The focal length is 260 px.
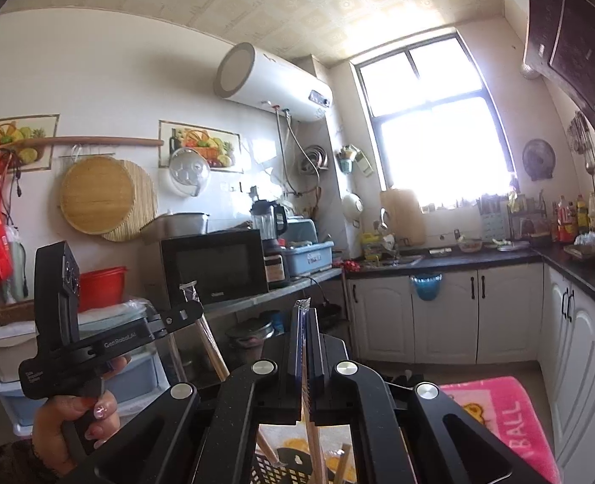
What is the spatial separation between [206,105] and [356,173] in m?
1.315

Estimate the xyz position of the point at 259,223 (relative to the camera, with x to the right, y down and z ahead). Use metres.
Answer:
(-0.190, -0.094, 1.287)

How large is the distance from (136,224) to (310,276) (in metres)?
0.964

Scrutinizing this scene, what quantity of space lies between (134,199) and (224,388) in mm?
1235

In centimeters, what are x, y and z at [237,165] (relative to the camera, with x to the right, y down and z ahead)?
(-38.6, -49.5, 159.4)

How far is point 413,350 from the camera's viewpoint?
4.624 feet

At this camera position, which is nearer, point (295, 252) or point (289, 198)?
point (295, 252)

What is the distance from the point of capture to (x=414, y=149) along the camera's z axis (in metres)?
1.914

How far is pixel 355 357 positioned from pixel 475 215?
4.394 feet

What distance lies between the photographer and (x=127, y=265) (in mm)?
995

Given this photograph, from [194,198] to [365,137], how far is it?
1.526 meters

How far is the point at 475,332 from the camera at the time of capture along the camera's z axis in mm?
1155

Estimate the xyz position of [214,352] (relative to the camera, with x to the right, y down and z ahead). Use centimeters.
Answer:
(-7.6, 9.9, 21.1)

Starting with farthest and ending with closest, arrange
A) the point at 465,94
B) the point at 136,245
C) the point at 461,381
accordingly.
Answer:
the point at 465,94
the point at 461,381
the point at 136,245

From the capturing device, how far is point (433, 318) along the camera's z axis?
4.318 feet

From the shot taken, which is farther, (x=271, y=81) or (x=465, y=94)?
(x=465, y=94)

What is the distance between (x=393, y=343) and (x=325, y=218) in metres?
1.049

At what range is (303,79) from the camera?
1.578m

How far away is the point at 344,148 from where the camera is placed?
202.0cm

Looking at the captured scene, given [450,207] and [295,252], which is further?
[450,207]

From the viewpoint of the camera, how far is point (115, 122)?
978mm

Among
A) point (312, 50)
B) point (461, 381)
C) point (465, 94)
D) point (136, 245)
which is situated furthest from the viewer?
point (312, 50)

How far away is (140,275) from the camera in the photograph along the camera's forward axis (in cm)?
103.0
